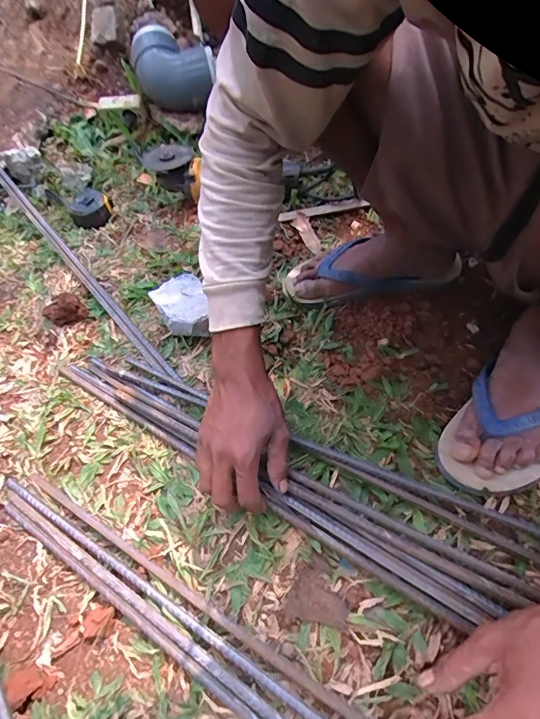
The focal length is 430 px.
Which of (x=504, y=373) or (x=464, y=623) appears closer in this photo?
(x=464, y=623)

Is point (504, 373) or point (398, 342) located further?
point (398, 342)

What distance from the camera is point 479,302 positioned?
636 millimetres

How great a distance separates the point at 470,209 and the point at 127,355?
0.483m

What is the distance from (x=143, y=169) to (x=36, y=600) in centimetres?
87.6

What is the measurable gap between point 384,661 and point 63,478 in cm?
39.2

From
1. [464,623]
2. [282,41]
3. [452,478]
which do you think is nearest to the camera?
[282,41]

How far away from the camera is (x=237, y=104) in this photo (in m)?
0.381

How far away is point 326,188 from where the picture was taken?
33.47 inches

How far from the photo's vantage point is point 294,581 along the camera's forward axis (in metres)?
0.431

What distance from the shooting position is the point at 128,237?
2.660 ft

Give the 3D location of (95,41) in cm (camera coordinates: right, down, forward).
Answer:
(-52.8, -96.0, 129.2)

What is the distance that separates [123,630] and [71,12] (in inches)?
68.90

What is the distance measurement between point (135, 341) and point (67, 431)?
152 millimetres

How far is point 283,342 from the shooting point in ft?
2.004

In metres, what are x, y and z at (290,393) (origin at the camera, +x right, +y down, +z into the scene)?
(0.027, 0.045, 0.560)

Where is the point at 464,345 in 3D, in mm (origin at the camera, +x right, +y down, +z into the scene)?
(271, -19, 596)

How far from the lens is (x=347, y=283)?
25.09 inches

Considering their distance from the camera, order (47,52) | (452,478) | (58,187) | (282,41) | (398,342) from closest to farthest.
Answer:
(282,41) → (452,478) → (398,342) → (58,187) → (47,52)

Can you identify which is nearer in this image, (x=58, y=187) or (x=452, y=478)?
(x=452, y=478)

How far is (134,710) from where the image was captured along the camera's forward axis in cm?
37.3

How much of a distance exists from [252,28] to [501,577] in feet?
1.695

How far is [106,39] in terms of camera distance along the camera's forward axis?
1277mm
